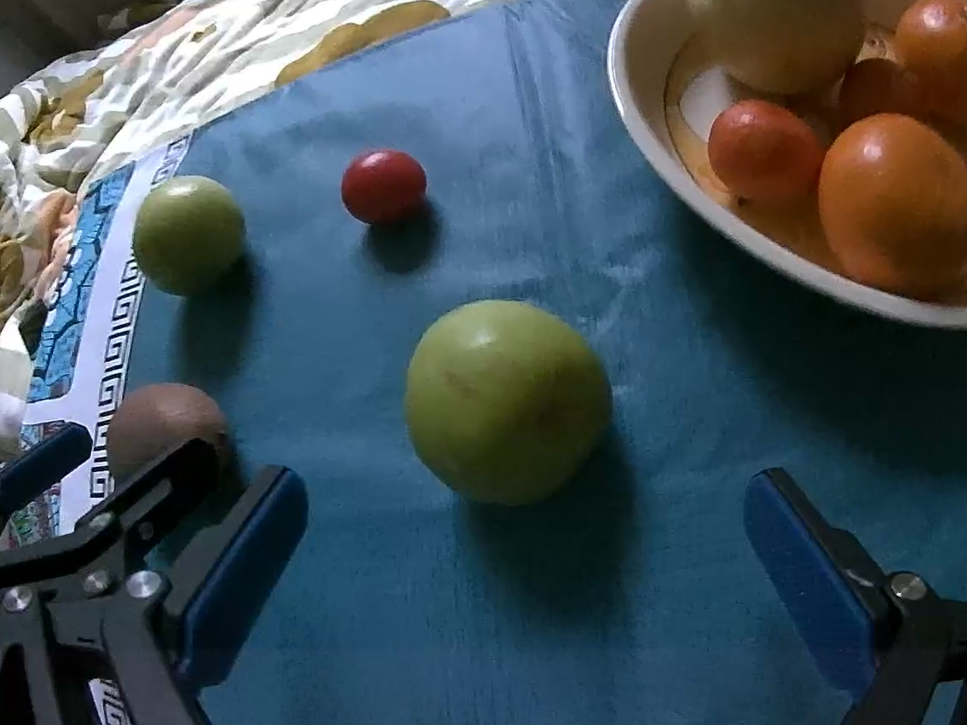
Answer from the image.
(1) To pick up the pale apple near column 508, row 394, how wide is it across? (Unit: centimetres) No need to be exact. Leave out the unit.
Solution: 5
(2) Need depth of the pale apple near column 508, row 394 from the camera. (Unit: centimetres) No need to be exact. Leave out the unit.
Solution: 12
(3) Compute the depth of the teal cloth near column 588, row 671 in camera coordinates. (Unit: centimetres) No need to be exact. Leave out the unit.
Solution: 12
